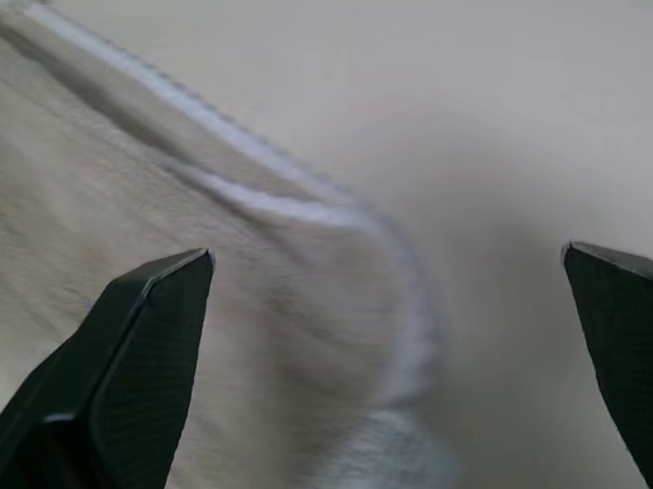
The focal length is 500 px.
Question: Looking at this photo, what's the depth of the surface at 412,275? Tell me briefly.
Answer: Close to 140 mm.

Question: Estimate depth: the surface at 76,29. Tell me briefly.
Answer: About 209 mm.

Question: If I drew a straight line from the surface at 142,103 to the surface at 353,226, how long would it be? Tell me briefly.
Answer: approx 95 mm

